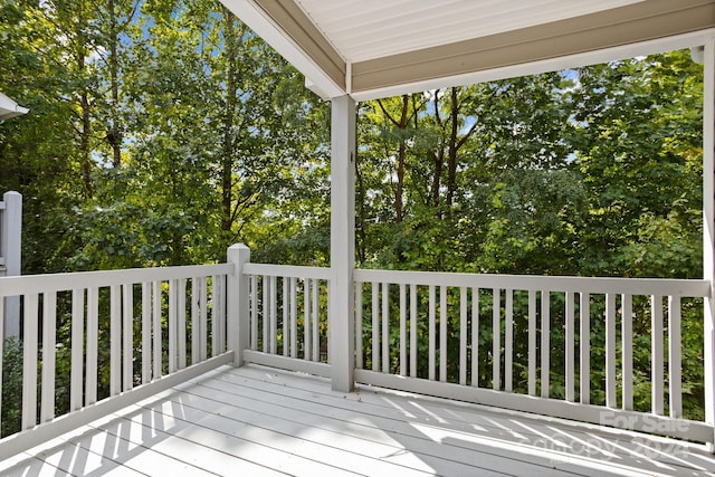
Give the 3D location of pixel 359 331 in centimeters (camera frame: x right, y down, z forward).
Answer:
(1, 76, 296)

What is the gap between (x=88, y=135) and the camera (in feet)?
19.2

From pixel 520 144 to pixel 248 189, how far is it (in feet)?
13.6

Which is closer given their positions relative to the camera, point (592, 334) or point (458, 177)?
point (592, 334)

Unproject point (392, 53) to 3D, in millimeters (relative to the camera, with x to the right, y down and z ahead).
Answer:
(252, -1328, 2574)

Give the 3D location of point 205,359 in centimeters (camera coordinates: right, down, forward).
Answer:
(-135, 106, 317)

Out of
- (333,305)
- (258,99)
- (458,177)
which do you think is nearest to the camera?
(333,305)

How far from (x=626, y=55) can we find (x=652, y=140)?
8.73 feet

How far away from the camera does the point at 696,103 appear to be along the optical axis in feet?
12.7

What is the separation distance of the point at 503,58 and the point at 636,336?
346 cm

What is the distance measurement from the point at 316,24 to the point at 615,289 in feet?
7.99

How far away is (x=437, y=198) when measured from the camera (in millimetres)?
5266

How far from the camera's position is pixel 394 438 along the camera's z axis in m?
2.11

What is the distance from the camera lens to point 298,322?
529cm

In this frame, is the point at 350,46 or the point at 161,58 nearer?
the point at 350,46

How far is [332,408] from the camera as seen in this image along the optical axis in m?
2.50

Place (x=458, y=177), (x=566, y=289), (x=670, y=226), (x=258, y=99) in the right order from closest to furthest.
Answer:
1. (x=566, y=289)
2. (x=670, y=226)
3. (x=458, y=177)
4. (x=258, y=99)

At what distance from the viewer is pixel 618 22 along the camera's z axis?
6.66 feet

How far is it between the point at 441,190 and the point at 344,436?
3.89m

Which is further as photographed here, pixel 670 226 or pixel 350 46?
pixel 670 226

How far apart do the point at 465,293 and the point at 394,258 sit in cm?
243

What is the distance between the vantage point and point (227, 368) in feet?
10.9

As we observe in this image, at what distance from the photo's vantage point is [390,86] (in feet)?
8.64
